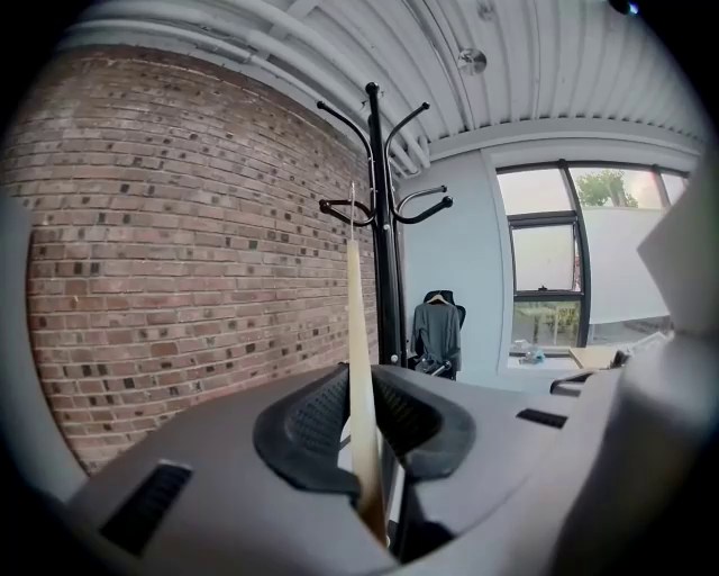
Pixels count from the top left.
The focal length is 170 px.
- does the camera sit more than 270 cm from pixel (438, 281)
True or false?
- False
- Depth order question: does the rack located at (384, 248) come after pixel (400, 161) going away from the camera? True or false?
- False
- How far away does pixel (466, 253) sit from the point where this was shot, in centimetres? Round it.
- 160 cm
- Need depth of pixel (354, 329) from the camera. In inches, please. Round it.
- 4 in
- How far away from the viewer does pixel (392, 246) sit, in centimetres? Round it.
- 31 cm
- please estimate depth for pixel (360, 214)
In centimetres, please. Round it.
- 132 cm
